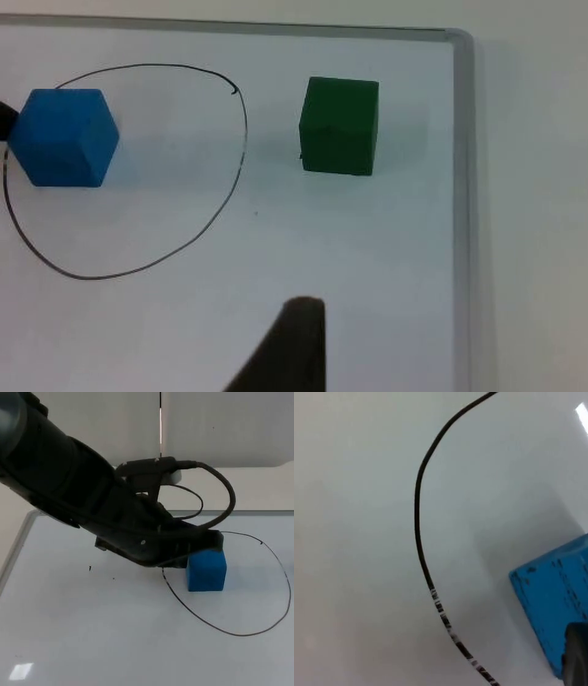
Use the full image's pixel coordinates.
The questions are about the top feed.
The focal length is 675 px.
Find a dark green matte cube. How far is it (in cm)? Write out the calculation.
Position in the image: (339, 126)
Endpoints: (334, 174), (342, 80)
Span in pixels = √((342 − 334)² + (174 − 80)²) = 94 px
Actual span ≈ 6.7 cm
Depth = focal length × actual span ÷ span in pixels = 675 × 6.7 ÷ 94 = 48.1 cm
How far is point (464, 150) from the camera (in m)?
0.500
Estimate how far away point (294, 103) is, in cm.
53.7
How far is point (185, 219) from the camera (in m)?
0.465
